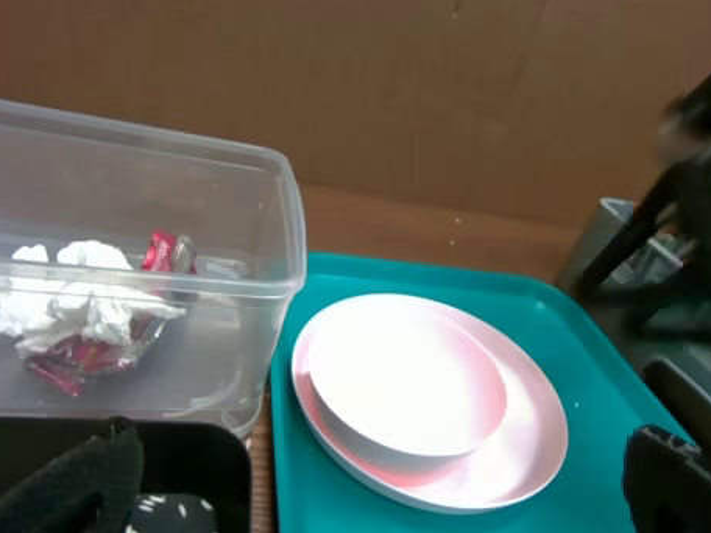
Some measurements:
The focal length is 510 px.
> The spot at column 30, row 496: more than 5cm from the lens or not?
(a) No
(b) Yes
b
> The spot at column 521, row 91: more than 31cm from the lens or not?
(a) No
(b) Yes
b
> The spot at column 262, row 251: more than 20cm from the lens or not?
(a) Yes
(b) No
a
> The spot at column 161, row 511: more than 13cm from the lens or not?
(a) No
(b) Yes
b
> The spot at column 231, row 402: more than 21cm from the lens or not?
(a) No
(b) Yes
b
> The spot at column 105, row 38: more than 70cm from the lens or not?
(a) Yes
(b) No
b
